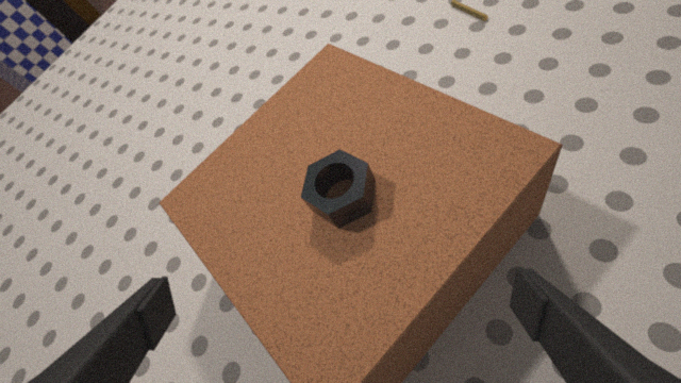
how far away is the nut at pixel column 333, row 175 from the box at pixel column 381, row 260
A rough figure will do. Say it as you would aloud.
five centimetres
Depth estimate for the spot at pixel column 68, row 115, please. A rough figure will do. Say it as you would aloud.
forty-eight centimetres
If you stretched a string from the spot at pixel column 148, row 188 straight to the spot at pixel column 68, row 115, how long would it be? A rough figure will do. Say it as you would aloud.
twenty-four centimetres
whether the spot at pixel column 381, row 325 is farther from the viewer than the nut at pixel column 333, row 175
no
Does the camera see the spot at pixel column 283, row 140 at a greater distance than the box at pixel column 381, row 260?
yes
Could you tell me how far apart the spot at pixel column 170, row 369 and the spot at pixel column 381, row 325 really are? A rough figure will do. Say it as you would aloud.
nineteen centimetres
